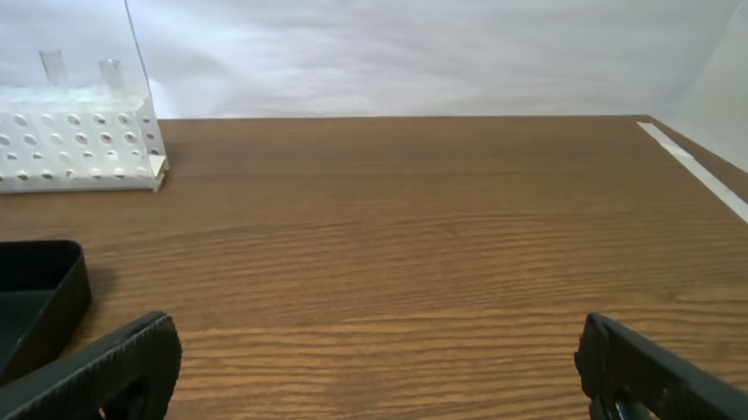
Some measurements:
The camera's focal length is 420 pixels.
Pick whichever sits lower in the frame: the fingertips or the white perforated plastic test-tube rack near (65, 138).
The fingertips are lower in the frame.

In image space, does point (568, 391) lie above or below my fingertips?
Point (568, 391) appears below the fingertips in the picture.

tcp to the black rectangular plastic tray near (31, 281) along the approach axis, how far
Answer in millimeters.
About 139 millimeters along the axis.

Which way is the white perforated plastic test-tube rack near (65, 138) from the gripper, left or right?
Going by the photo, left.

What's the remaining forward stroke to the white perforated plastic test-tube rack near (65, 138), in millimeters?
Looks like 280 millimeters.

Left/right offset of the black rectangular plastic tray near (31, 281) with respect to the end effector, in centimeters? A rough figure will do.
About 27 centimeters to the left, I think.

